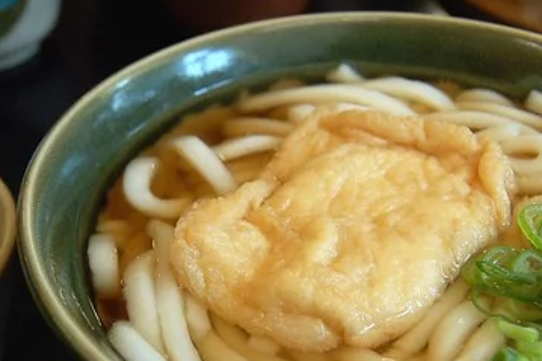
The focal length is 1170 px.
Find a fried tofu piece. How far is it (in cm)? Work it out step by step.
Pixel: (346, 230)
Endpoints: (186, 287), (509, 166)
Size in the image = sqrt((509 - 186)**2 + (287 - 166)**2) = 345 px
Real size ~ 8.2 cm
Distance = focal length * real size / size in the image = 1170 * 8.2 / 345 = 27.8 cm
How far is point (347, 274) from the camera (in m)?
0.262
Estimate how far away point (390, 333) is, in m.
0.261
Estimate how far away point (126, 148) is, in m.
0.309
